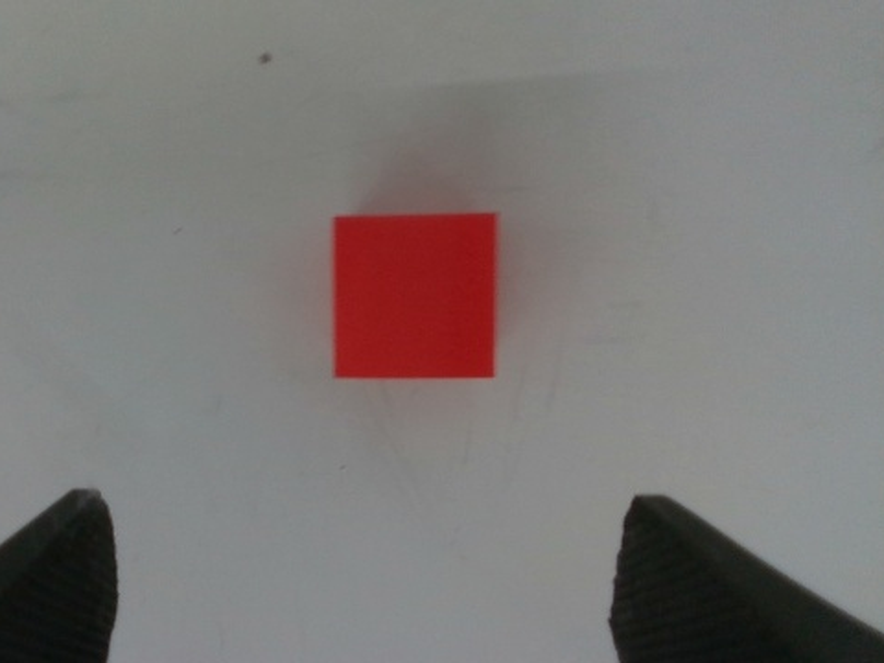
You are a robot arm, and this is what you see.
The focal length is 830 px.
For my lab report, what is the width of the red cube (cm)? 4.9 cm.
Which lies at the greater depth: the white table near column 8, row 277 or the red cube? The white table.
